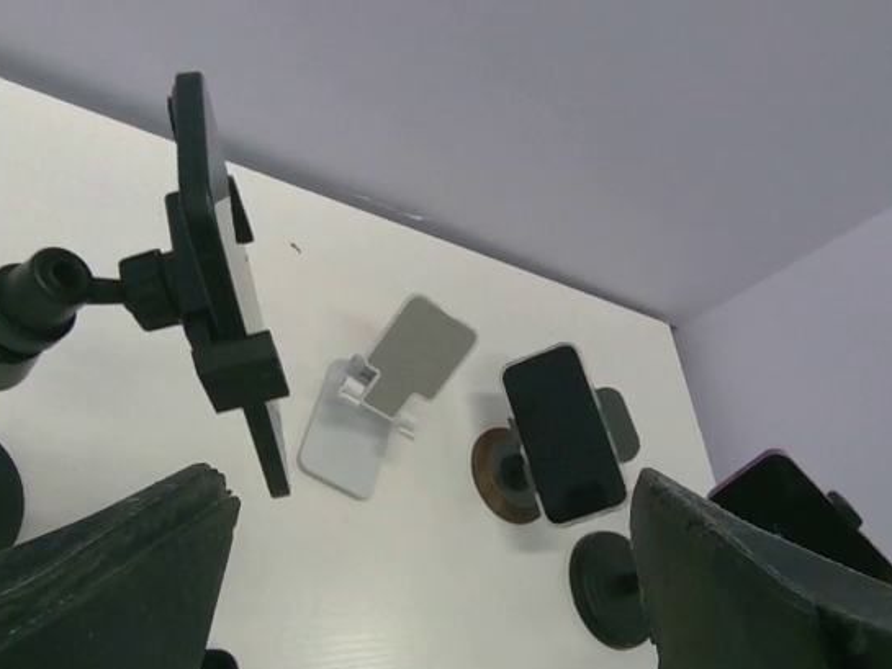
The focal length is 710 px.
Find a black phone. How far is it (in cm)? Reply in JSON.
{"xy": [770, 494], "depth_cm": 52.1}
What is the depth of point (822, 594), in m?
0.079
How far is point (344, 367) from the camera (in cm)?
59.1
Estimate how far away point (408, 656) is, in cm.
52.0
